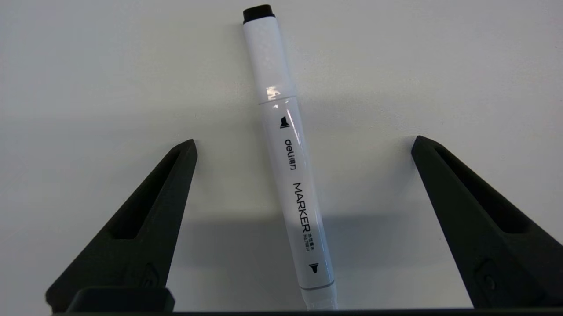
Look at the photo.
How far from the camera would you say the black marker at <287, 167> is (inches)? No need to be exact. approx. 4 inches
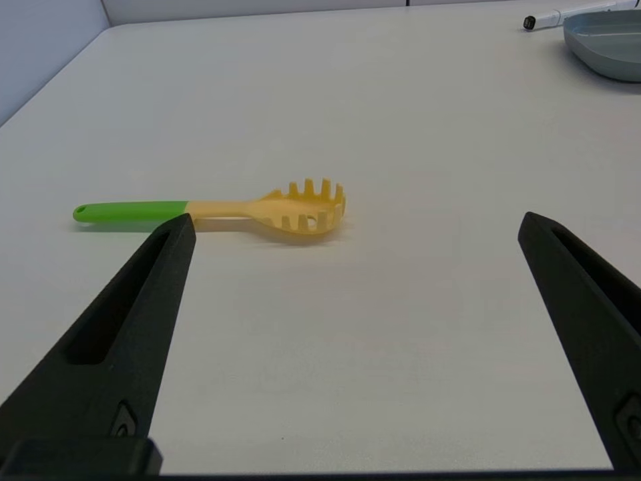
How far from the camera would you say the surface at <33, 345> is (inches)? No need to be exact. approx. 8 inches
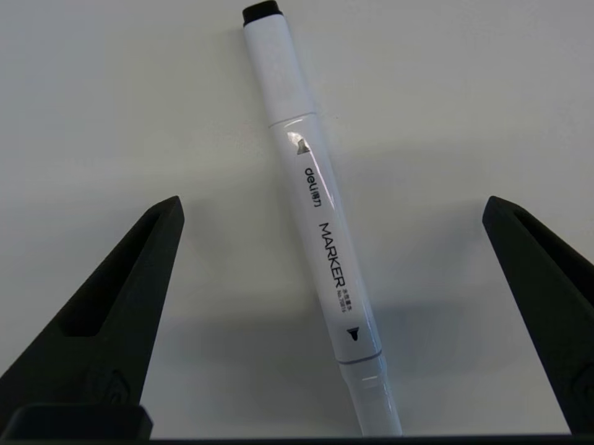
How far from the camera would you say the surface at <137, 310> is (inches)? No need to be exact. approx. 3 inches
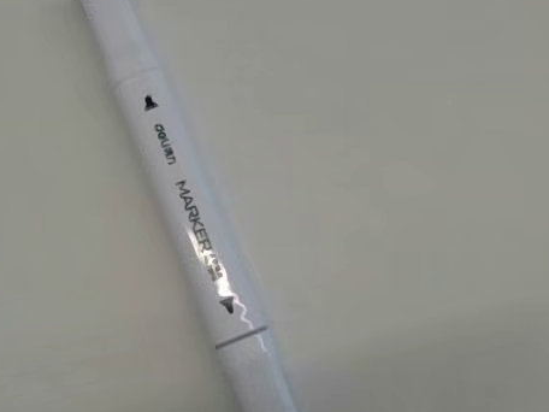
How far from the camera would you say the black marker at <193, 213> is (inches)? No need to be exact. approx. 9 inches
